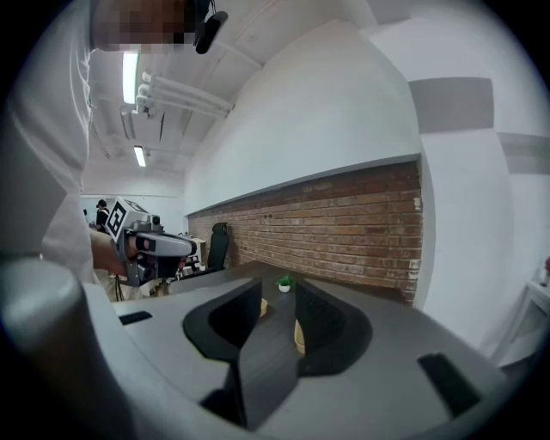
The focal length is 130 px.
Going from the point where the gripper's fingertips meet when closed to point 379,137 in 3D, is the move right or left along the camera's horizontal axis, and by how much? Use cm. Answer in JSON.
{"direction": "right", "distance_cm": 48.1}

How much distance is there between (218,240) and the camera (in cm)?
161.2

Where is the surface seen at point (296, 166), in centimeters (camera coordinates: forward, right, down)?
(80.6, 10.9, -32.7)

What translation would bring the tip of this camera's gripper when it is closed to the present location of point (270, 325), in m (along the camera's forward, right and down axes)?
(0.312, -0.029, 0.374)

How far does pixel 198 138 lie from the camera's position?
2.554 m

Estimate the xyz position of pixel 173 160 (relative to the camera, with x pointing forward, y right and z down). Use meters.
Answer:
(3.286, -3.422, -1.813)

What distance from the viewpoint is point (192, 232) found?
3.605 m

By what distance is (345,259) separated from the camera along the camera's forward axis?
72.4 centimetres

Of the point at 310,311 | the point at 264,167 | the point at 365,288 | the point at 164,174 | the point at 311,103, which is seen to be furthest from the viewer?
the point at 164,174

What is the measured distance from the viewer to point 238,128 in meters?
1.352

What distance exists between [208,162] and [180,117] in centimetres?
117.1

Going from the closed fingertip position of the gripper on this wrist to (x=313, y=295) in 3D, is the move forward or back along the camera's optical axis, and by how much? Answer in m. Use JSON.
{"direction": "back", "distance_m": 0.024}

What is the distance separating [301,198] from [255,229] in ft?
2.038

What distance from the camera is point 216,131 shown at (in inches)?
76.76

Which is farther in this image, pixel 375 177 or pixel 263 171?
pixel 263 171

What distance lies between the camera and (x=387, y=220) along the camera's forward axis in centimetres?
56.8

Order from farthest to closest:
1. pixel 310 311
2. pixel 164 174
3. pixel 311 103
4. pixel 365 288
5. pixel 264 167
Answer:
pixel 164 174 → pixel 264 167 → pixel 311 103 → pixel 365 288 → pixel 310 311

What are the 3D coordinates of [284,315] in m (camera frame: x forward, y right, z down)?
(0.473, 0.024, 0.425)

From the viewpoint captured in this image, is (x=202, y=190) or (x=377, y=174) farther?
(x=202, y=190)

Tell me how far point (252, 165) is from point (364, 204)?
0.966m

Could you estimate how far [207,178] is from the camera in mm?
2086

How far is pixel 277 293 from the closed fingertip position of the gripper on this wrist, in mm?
671

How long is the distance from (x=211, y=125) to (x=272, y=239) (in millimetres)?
2703

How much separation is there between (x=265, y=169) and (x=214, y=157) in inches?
55.86

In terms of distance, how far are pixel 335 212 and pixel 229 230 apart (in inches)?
56.91

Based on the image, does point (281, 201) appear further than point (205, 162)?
No

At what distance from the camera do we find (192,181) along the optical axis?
300.5cm
